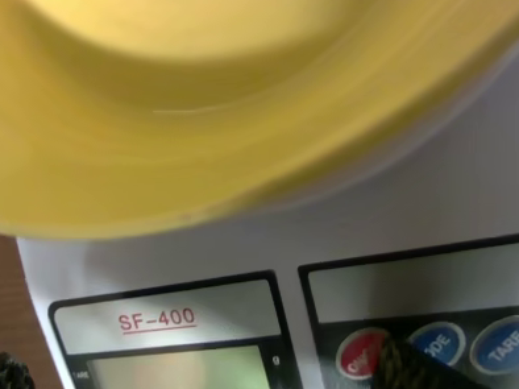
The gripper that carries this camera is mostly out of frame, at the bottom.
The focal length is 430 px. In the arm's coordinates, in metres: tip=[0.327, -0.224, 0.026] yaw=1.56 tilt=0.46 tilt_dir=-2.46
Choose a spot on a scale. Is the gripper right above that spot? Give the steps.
Scale: at (216, 323)
Going straight down, the gripper lands at: (215, 345)
Offset right in the picture ≈ 0.001 m
Offset up in the picture ≈ 0.007 m
Picture right, in the arm's axes = (cos(yaw), sin(yaw)) = (cos(1.56), sin(1.56)) = (0.011, 1.000)
Picture up, in the arm's axes = (-sin(yaw), cos(yaw)) = (-1.000, 0.011)
Move = offset right × picture right + offset up × picture up = 0.001 × (0.011, 1.000) + 0.007 × (-1.000, 0.011) = (-0.007, 0.001) m
New position = tip + move = (0.327, -0.224) + (-0.007, 0.001) = (0.320, -0.223) m
Distance to move = √((-0.007)² + 0.001²) = 0.007 m
Lined up (within 0.02 m)? 0.007 < 0.02, so yes
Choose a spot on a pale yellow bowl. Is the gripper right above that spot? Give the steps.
Pale yellow bowl: at (123, 83)
Going straight down, the gripper lands at: (215, 345)
Offset right in the picture ≈ -0.014 m
Offset up in the picture ≈ 0.063 m
Picture right, in the arm's axes = (cos(yaw), sin(yaw)) = (cos(1.56), sin(1.56)) = (0.011, 1.000)
Picture up, in the arm's axes = (-sin(yaw), cos(yaw)) = (-1.000, 0.011)
Move = offset right × picture right + offset up × picture up = -0.014 × (0.011, 1.000) + 0.063 × (-1.000, 0.011) = (-0.063, -0.013) m
New position = tip + move = (0.327, -0.224) + (-0.063, -0.013) = (0.264, -0.237) m
Distance to move = √((-0.063)² + (-0.013)²) = 0.064 m
Lined up (within 0.02 m)? 0.064 ≥ 0.02, so no
